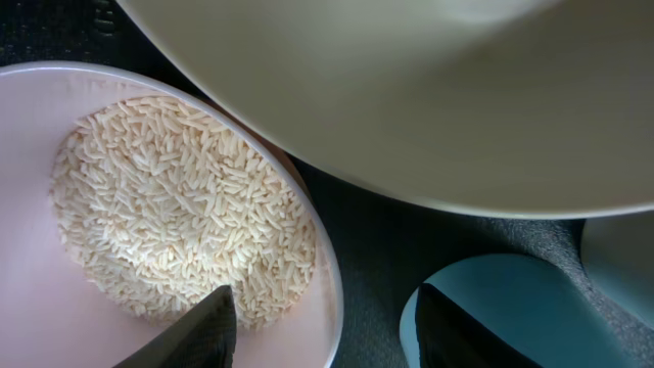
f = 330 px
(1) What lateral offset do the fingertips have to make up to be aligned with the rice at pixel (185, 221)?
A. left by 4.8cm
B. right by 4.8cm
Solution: A. left by 4.8cm
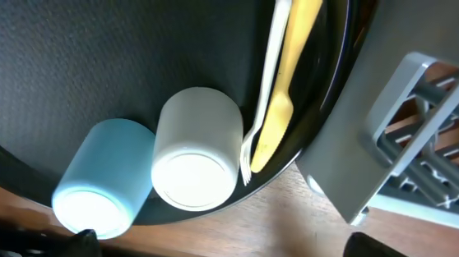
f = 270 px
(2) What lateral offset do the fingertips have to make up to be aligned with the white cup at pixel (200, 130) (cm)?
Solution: Left by 1.5cm.
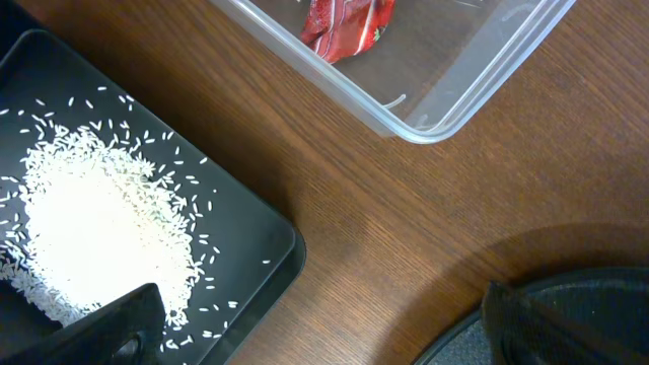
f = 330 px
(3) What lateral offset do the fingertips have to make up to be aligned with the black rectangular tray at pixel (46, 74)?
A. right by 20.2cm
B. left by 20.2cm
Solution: B. left by 20.2cm
